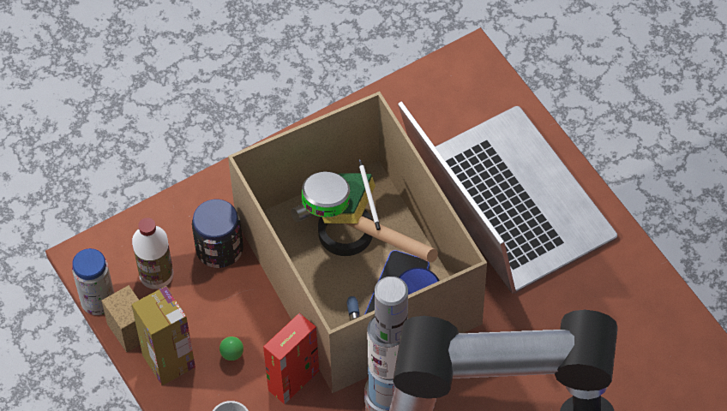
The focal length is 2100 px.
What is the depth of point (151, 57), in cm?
500.7
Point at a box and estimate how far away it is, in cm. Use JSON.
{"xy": [164, 335], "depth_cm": 357.3}
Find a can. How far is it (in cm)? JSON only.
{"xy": [390, 308], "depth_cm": 330.4}
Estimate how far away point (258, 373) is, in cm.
372.0
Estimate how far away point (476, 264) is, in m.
3.623
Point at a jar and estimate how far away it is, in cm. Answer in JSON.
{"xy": [92, 280], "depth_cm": 368.0}
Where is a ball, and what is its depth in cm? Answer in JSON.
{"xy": [231, 348], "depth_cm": 370.2}
